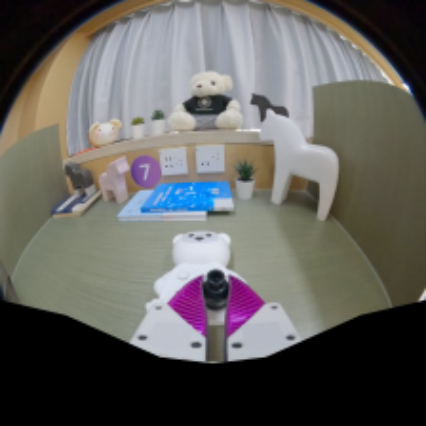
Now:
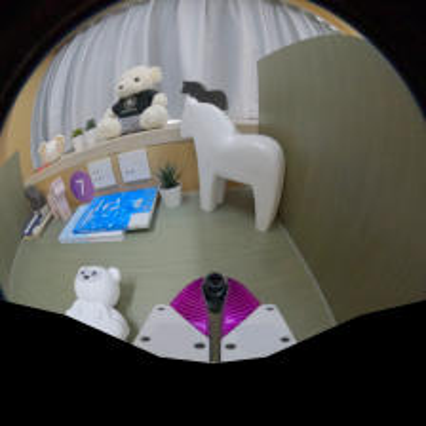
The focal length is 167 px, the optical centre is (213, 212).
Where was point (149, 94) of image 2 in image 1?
[223, 98]
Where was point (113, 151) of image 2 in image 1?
[190, 142]
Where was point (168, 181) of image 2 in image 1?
[246, 175]
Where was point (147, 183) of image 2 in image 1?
[219, 176]
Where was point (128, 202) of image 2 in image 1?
[204, 189]
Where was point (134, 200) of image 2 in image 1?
[209, 189]
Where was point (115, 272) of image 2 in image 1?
[226, 237]
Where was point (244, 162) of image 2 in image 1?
[315, 164]
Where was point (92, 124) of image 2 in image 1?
[160, 115]
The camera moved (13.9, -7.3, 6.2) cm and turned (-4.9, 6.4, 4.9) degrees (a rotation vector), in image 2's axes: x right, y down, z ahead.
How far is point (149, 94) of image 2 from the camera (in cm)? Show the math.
In image 1: (223, 98)
Lens distortion: too large to triangulate
Depth by eye ≈ 36.9 cm
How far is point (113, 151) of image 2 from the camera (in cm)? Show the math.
In image 1: (190, 142)
Lens distortion: too large to triangulate
Depth by eye ≈ 37.9 cm
